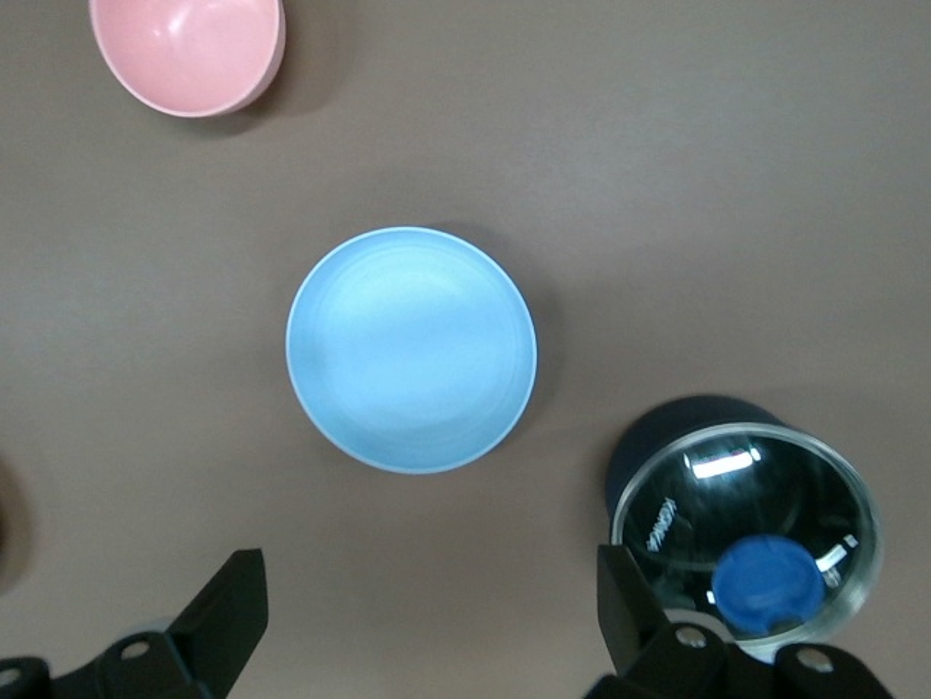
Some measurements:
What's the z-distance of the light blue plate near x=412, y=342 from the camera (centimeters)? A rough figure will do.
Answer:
46
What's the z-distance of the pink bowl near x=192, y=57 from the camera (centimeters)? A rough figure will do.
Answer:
43
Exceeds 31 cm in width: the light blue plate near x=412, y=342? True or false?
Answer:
False.
